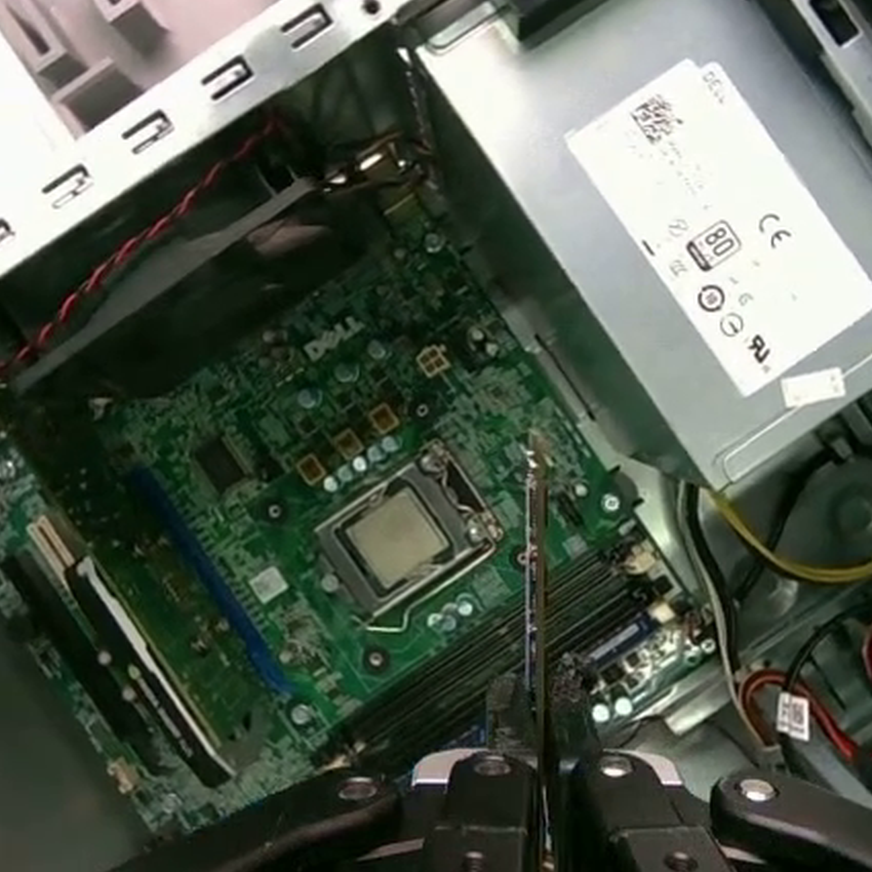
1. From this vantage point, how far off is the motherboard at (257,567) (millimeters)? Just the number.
342
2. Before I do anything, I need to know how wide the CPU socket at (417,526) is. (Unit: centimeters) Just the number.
6.6
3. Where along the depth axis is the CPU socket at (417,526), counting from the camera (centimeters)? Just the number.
33.6
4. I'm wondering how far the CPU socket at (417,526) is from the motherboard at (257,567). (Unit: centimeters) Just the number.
7.1
